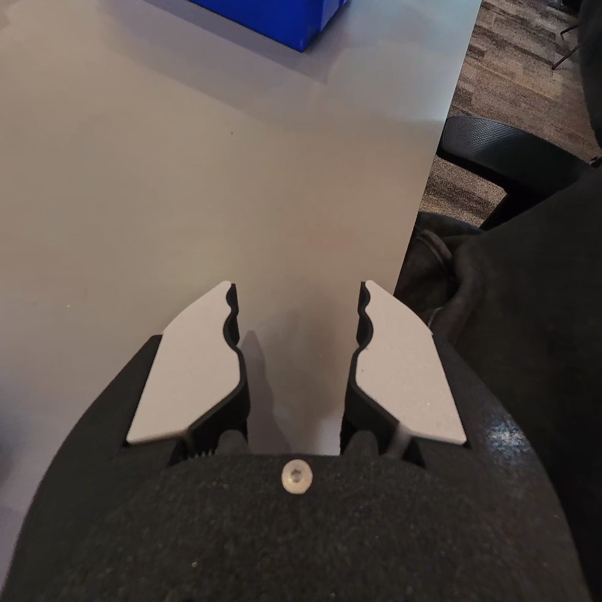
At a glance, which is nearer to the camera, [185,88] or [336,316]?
[336,316]

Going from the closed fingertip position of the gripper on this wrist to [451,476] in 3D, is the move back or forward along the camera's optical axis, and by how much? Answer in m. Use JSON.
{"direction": "back", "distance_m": 0.091}

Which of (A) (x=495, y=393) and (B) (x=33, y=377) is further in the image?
(A) (x=495, y=393)

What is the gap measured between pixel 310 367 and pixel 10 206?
24.0cm

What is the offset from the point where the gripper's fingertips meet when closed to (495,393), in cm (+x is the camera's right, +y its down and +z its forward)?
(15.7, 8.4, 5.9)

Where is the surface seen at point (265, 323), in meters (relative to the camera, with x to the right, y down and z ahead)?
(-0.025, 0.016, 0.179)

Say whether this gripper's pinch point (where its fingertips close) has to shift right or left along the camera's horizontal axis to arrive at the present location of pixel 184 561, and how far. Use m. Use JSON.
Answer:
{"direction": "left", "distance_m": 0.017}

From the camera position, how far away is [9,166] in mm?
188

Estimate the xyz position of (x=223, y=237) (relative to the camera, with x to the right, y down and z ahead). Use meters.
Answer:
(-0.060, -0.049, 0.196)

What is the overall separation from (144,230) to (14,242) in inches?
3.16

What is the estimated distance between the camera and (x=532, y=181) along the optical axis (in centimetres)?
29.9

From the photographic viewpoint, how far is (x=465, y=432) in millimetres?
60

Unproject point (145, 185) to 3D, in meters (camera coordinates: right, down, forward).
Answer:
(-0.124, -0.092, 0.201)

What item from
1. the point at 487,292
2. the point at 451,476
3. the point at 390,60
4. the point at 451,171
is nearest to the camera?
the point at 451,476

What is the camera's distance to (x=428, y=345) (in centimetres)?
8.5

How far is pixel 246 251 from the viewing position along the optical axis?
19.5 cm

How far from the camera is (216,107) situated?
0.240 m

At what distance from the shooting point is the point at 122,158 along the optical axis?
206 millimetres

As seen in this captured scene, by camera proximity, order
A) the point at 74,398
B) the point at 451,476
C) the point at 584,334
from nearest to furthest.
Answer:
the point at 451,476, the point at 74,398, the point at 584,334

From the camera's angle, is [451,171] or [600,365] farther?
[451,171]

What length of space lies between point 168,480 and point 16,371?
17.2 centimetres

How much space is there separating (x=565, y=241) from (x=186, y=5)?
17.85 inches

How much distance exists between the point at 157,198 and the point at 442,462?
9.18 inches

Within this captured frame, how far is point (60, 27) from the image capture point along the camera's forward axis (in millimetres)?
243

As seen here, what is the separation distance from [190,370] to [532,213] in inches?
12.98

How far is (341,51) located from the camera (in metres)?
0.299

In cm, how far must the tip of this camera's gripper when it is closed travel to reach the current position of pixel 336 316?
5.7
